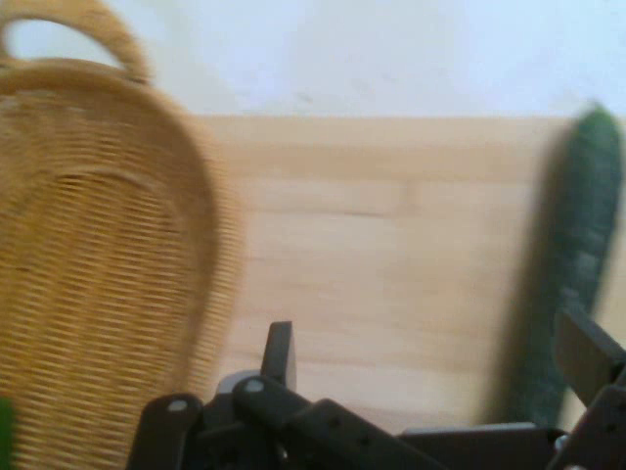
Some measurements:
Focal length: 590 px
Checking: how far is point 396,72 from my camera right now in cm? 39.9 centimeters
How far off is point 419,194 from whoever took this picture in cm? 37.3 centimeters
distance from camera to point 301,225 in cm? 37.7 centimeters
